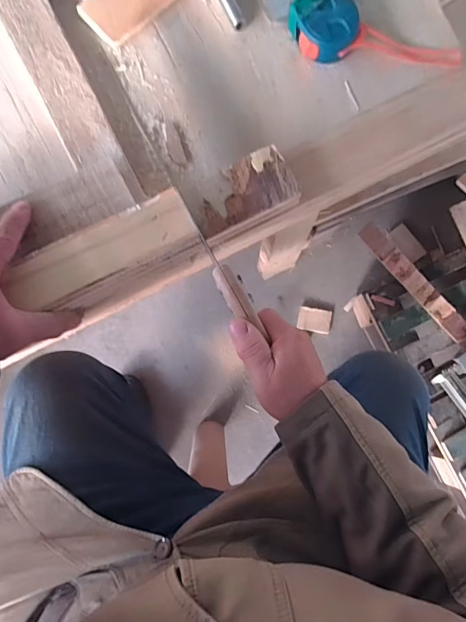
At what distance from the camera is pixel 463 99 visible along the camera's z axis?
0.45m

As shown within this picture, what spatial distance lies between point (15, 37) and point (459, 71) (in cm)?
47.8

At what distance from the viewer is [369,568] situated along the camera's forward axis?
0.31 m

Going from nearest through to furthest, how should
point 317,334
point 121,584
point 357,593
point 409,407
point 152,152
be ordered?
1. point 357,593
2. point 121,584
3. point 152,152
4. point 409,407
5. point 317,334

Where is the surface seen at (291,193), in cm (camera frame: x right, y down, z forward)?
(5.9, -11.5, 40.8)

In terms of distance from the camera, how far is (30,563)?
0.40 meters

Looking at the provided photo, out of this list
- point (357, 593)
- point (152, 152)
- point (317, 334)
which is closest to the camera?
point (357, 593)

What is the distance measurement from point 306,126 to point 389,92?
0.10 meters

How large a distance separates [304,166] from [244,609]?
395 mm

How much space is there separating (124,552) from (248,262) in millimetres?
789

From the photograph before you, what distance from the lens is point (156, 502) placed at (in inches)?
17.88

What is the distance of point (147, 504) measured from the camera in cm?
45.0

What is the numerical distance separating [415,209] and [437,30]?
68.7 cm

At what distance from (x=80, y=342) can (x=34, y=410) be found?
51.0cm

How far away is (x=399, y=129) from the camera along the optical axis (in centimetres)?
44.4

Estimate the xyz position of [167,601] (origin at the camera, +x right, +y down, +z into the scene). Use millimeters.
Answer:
(-41, 181, 238)

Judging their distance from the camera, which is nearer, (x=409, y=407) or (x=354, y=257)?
(x=409, y=407)

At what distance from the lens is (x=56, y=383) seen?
54.9 centimetres

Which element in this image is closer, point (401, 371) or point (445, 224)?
point (401, 371)

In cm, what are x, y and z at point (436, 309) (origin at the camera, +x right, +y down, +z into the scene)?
(47.1, -0.2, 89.4)

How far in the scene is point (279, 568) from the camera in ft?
0.80

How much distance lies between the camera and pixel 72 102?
0.45 meters

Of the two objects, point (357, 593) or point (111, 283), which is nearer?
point (357, 593)
